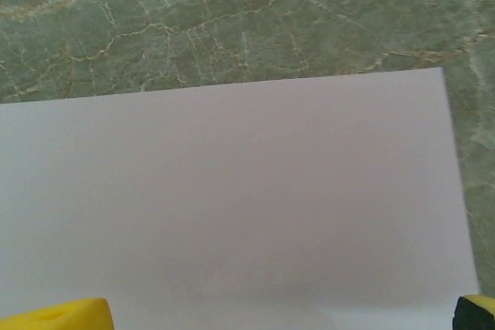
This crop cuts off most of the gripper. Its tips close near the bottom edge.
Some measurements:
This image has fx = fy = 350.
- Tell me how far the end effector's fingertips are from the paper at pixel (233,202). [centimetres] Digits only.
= 6.0
